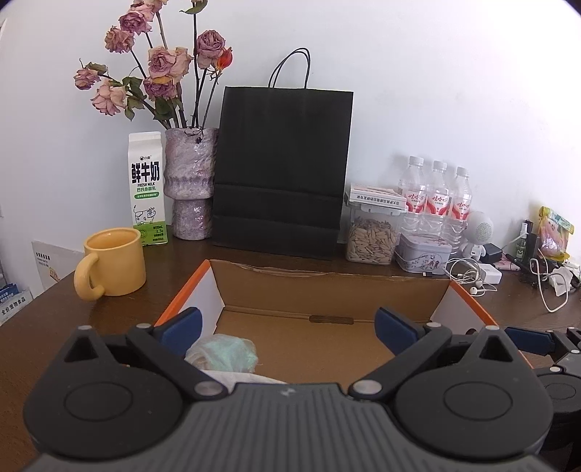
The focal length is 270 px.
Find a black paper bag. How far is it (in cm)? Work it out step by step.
Pixel: (283, 174)
Opposite edges: (215, 163), (345, 176)
Span in the image = sqrt((345 - 215)**2 + (176 - 163)**2) = 131 px
Real span ~ 24.9 cm
Depth = focal length * real span / span in the image = 270 * 24.9 / 131 = 51.3 cm
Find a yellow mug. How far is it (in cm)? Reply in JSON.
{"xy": [113, 261], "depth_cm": 31.6}
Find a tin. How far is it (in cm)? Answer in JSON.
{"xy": [423, 252], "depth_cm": 48.7}
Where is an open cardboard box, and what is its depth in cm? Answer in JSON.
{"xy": [327, 287], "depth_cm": 32.6}
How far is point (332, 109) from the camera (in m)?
0.443
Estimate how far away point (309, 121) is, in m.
0.461
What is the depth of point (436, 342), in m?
0.078
